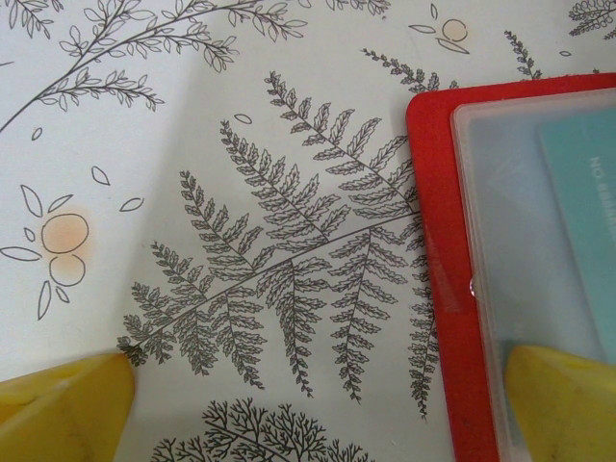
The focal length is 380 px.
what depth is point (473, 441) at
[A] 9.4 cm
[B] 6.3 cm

A

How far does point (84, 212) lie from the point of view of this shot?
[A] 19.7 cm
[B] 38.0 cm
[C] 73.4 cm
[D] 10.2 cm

D

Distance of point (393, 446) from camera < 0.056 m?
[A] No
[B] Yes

A

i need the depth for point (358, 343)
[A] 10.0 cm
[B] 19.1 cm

A

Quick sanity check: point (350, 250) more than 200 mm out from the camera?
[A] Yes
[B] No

B

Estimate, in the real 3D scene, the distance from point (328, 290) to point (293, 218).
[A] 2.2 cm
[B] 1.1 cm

A

